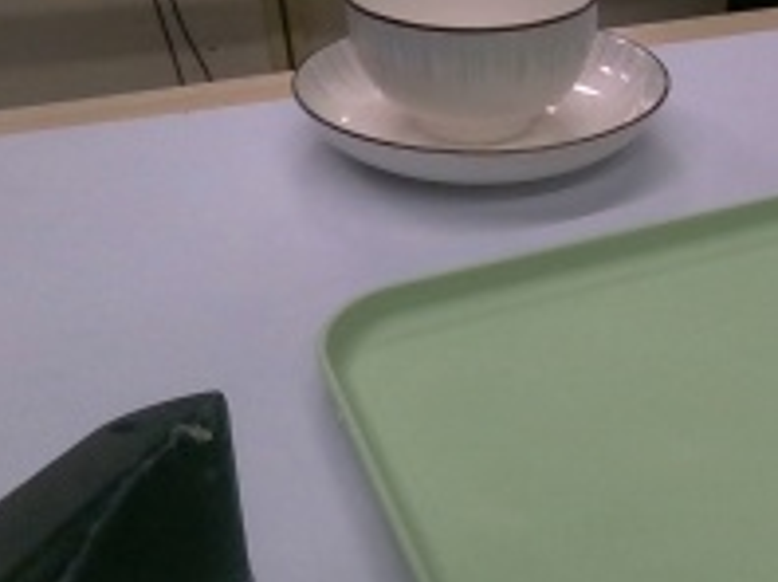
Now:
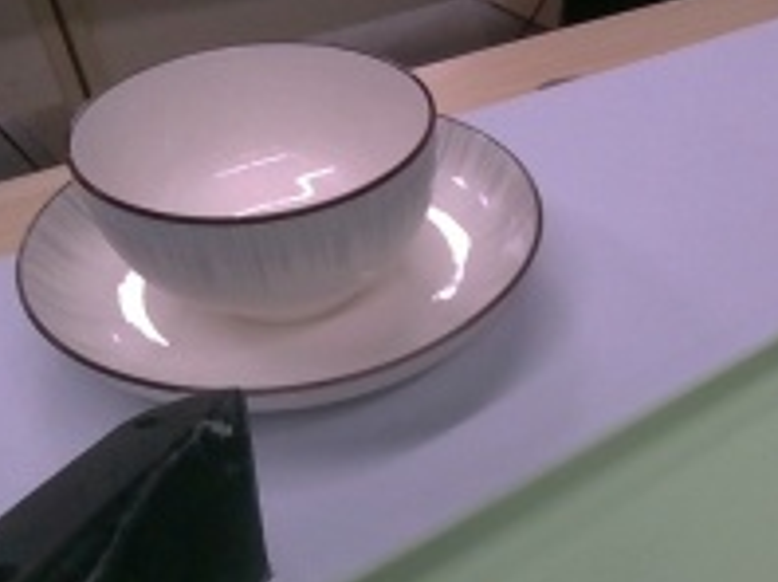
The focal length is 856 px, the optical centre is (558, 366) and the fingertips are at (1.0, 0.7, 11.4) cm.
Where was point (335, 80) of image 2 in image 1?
out of view
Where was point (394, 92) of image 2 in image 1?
out of view
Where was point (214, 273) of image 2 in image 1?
[432, 72]
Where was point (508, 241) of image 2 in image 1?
[639, 96]
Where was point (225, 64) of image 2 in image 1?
out of view
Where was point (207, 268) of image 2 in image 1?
[429, 67]
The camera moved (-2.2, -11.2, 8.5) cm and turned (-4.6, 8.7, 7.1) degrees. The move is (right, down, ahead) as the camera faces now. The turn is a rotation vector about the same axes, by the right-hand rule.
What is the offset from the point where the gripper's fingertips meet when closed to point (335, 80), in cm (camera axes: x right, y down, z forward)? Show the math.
Same point in image 1: out of view, so can't triangulate
Depth ≈ 30.7 cm
Right of the camera = (x - centre x) × depth / focal length = (335 - 558) × 30.7 / 856 = -8.0 cm
Down from the camera = (y - centre y) × depth / focal length = (80 - 366) × 30.7 / 856 = -10.3 cm
From the fingertips = (right, down, depth) - fingertips = (-8.0, -10.3, 30.7) - (1.0, 0.7, 11.4) = (-9.0, -11.0, 19.3) cm
Between the fingers? no
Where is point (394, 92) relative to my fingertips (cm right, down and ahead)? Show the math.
Same point in image 1: out of view, so can't triangulate
Depth ≈ 29.8 cm
Right of the camera = (x - centre x) × depth / focal length = (394 - 558) × 29.8 / 856 = -5.7 cm
Down from the camera = (y - centre y) × depth / focal length = (92 - 366) × 29.8 / 856 = -9.5 cm
From the fingertips = (right, down, depth) - fingertips = (-5.7, -9.5, 29.8) - (1.0, 0.7, 11.4) = (-6.7, -10.2, 18.4) cm
Between the fingers? no
